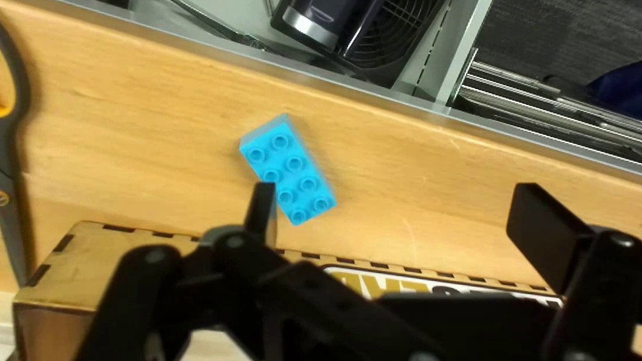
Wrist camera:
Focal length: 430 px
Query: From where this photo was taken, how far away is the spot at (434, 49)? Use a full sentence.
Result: In this image, the depth of the spot at (434, 49) is roughly 42.3cm.
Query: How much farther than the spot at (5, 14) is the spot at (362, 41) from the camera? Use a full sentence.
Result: Behind the spot at (5, 14), at a greater camera distance, sits the spot at (362, 41), by 14.2cm.
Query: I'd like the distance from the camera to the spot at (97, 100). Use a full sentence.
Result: In this image, the depth of the spot at (97, 100) is roughly 27.8cm.
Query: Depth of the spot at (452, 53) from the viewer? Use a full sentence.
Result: The camera sees the spot at (452, 53) at a depth of 40.5cm.
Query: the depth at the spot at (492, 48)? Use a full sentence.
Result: The distance from the camera to the spot at (492, 48) is 122.7cm.
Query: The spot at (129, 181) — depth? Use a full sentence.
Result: The depth of the spot at (129, 181) is 30.3cm.
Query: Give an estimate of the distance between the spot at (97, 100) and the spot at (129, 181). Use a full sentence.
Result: The direct distance between the spot at (97, 100) and the spot at (129, 181) works out to 6.0cm.
